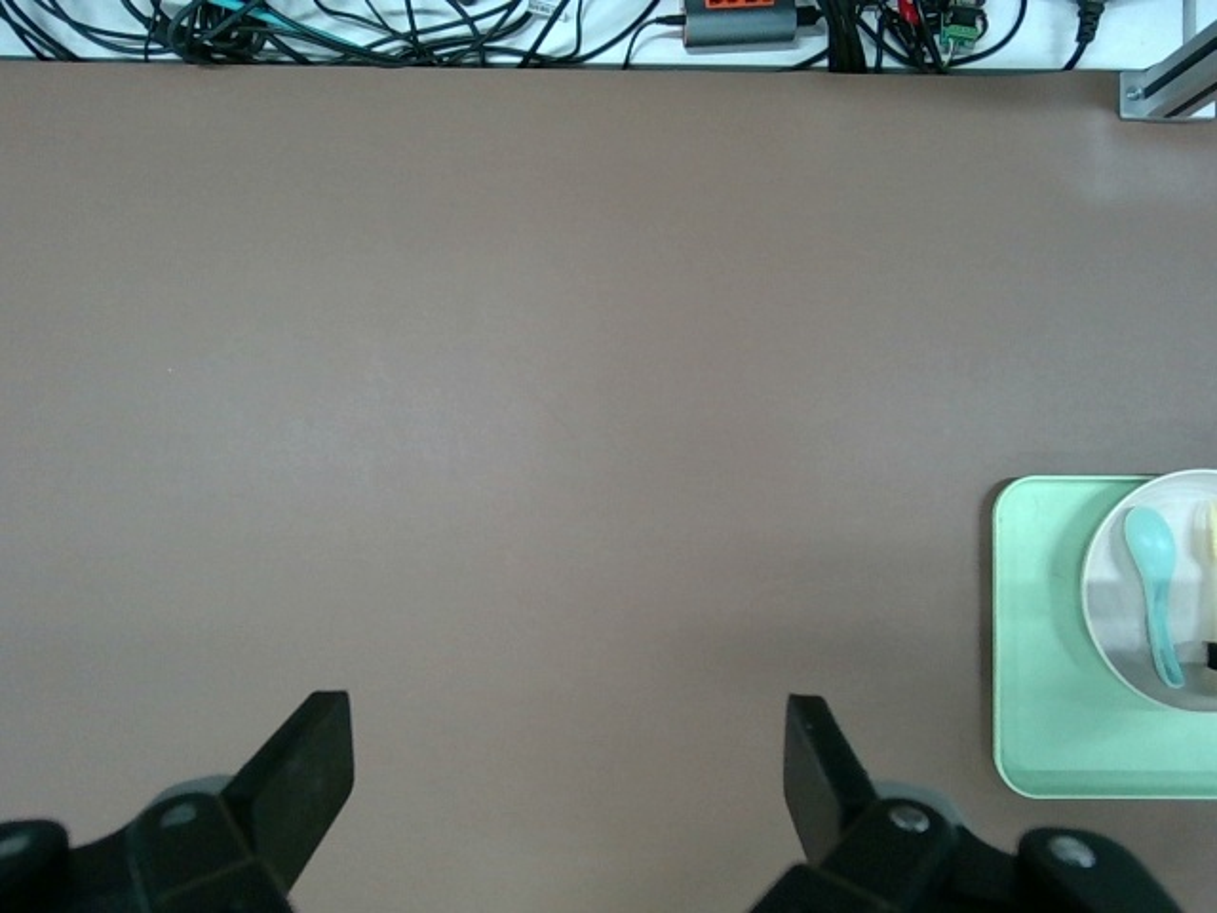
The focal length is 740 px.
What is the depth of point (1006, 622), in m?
0.616
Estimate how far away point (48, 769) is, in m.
0.611
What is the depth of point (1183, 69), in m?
0.570
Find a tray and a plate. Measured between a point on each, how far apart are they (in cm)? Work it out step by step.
Tray: at (1037, 647), depth ≈ 61.5 cm
Plate: at (1115, 590), depth ≈ 61.0 cm
Gap in the image plane ≈ 7.9 cm
Depth gap = 61.5 - 61.0 = 0.5 cm
Straight-line distance = sqrt(gap in the image plane^2 + depth gap^2) = sqrt(7.9^2 + 0.5^2) = 7.9 cm
